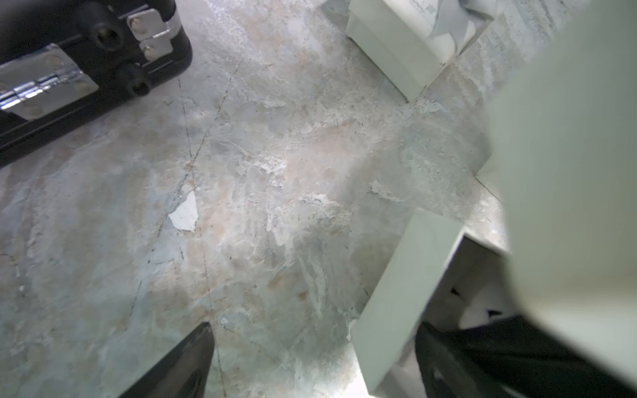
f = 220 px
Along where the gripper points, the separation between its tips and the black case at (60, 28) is 4.6 cm.
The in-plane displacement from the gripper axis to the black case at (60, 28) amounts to 10.1 cm to the left and 10.6 cm up.
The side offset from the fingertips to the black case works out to 10.1 cm to the left.
